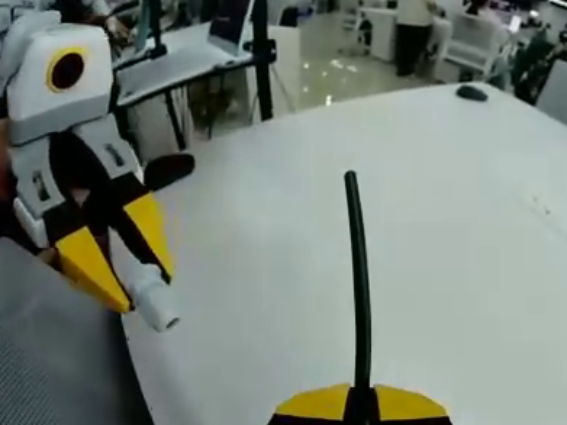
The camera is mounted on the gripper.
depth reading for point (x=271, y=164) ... 51 cm
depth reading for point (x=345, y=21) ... 414 cm
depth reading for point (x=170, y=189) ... 49 cm
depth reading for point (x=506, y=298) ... 27 cm
